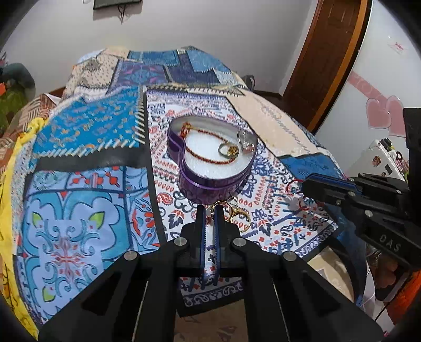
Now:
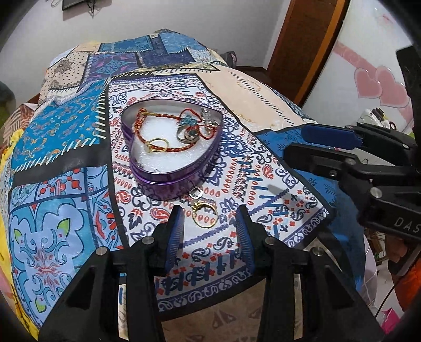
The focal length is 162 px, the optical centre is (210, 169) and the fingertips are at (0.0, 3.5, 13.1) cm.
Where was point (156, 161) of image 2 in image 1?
[203, 169]
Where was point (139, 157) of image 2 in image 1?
[188, 164]
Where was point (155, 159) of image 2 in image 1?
[201, 168]
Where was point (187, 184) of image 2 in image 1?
[225, 193]
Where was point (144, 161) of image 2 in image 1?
[193, 167]
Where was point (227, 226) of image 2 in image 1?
[257, 232]
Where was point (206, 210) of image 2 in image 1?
[241, 217]
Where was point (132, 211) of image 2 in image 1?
[173, 212]
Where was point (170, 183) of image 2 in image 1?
[216, 189]
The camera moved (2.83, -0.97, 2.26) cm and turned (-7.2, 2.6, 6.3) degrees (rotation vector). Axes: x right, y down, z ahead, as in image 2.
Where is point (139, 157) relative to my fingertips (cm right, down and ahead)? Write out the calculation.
Match in image 1: (188, 164)
Lens distortion: too large to triangulate
Estimated depth ≈ 11.6 cm
Right of the camera ≈ -5.5 cm
Down from the camera ≈ -0.9 cm
Offset = (right, down, depth) - fingertips = (-5.5, -0.9, 11.6) - (0.0, 3.5, 13.1) = (-5.5, -4.4, -1.5) cm
Between the fingers? no
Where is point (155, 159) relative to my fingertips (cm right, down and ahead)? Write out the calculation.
Match in image 1: (201, 168)
Lens distortion: too large to triangulate
Estimated depth ≈ 12.0 cm
Right of the camera ≈ -4.3 cm
Down from the camera ≈ -0.8 cm
Offset = (right, down, depth) - fingertips = (-4.3, -0.8, 12.0) - (0.0, 3.5, 13.1) = (-4.3, -4.3, -1.1) cm
Between the fingers? no
